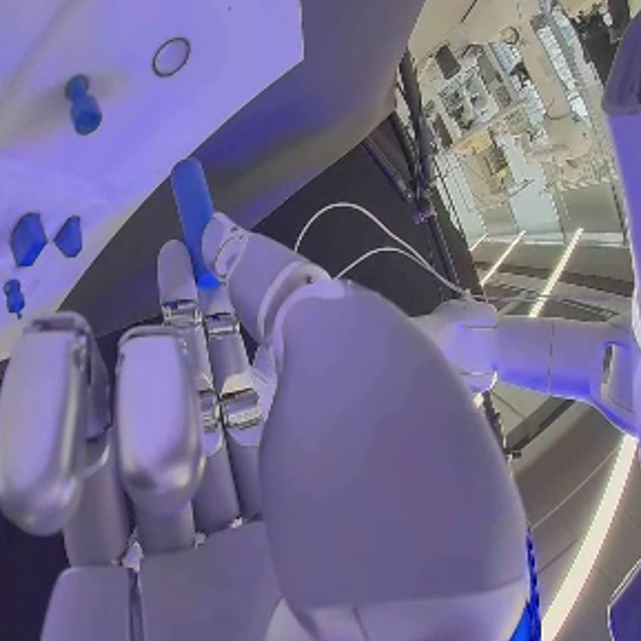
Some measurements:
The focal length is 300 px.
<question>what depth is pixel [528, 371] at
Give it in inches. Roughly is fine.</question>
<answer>15</answer>
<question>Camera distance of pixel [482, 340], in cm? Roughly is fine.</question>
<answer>42</answer>
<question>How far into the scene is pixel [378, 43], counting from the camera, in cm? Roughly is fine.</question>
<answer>27</answer>
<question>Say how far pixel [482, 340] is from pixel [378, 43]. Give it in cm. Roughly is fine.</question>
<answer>35</answer>
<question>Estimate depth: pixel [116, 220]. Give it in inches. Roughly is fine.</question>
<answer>9</answer>
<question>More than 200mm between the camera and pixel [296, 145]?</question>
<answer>Yes</answer>
